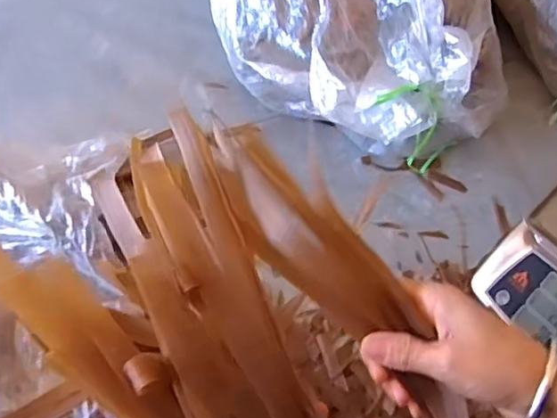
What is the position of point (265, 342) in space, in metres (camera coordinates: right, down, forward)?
(-0.006, 0.083, 0.408)

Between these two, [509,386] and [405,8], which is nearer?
[509,386]

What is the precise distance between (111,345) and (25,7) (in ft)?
3.206

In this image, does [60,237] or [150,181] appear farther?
[60,237]

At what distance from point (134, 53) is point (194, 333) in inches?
32.84

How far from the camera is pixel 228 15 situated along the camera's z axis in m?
0.970

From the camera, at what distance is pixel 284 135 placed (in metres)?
1.050

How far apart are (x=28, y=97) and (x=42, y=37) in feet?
0.503

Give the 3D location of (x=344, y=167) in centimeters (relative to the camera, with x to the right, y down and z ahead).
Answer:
(11.4, -7.2, 103.1)

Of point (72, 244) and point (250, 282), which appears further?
point (72, 244)

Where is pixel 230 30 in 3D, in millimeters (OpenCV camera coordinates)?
(-75, -286, 972)

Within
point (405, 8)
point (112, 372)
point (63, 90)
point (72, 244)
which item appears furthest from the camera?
point (63, 90)

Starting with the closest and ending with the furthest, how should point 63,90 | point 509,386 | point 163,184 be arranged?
point 509,386, point 163,184, point 63,90

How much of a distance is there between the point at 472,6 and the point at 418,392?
0.683 meters

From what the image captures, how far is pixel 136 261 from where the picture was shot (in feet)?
1.285

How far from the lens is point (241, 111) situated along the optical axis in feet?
3.476

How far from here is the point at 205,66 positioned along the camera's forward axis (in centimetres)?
109.4

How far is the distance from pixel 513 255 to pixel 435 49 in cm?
30.9

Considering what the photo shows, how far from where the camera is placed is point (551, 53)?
3.071 ft

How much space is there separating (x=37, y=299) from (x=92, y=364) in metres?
0.049

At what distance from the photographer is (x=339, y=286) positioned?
1.329 ft

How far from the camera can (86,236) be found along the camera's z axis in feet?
2.562

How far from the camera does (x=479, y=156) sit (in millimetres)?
961
